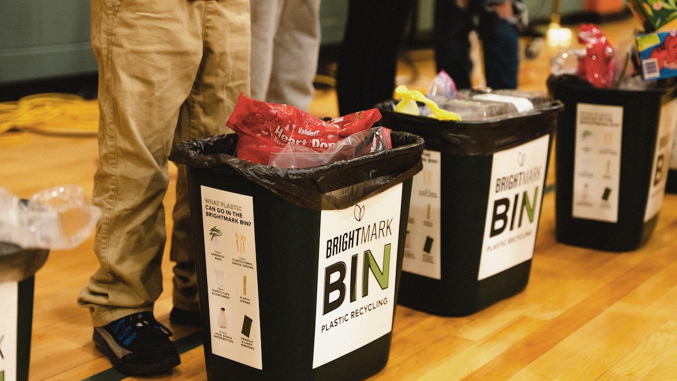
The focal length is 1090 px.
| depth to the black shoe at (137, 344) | 6.1 ft |
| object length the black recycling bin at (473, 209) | 1.3 ft |
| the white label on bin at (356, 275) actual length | 0.9 ft |
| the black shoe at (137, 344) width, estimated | 0.4 ft |
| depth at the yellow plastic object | 6.6 ft |
